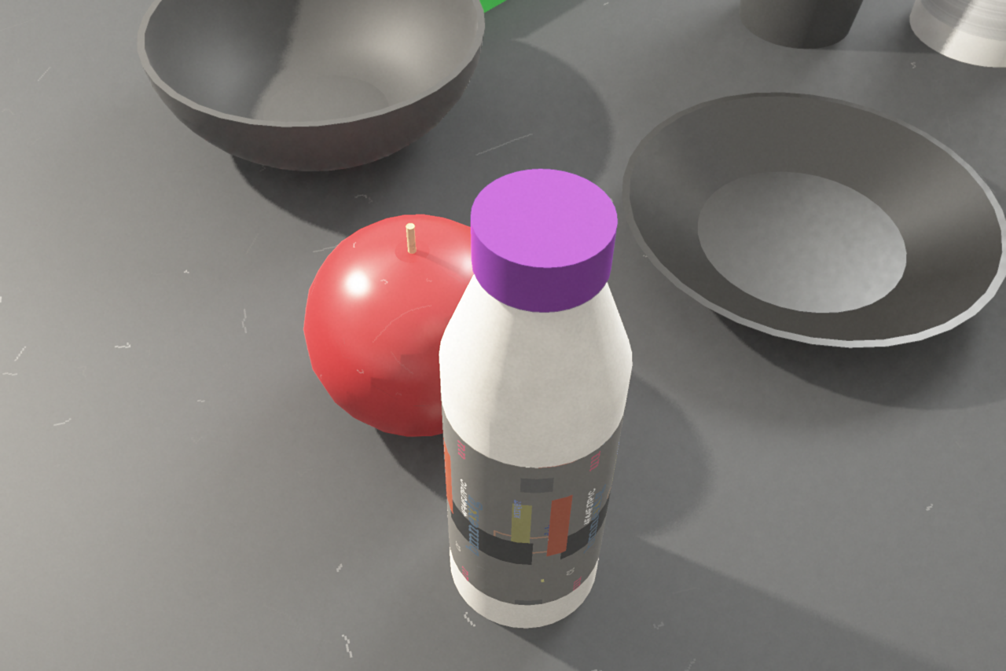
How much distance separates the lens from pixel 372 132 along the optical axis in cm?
38.5

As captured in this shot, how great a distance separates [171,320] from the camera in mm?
375

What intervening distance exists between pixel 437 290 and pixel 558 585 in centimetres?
9.2

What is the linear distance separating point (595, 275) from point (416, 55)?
30.0 cm

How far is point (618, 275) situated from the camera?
0.394 m

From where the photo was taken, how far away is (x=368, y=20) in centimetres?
48.1

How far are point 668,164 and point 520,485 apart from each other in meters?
0.218

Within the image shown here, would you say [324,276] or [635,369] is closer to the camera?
[324,276]

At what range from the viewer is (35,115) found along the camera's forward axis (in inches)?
17.99

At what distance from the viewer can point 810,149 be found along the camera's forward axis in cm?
43.3

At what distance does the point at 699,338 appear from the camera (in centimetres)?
37.2

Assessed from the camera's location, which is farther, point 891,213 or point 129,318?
point 891,213

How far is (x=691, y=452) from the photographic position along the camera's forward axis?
33.8 cm

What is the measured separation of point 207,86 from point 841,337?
0.294 metres

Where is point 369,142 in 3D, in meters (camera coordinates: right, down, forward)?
(-0.052, -0.076, 0.390)

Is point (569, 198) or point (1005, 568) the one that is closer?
point (569, 198)

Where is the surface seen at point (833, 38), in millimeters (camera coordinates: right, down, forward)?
(167, -150, 501)
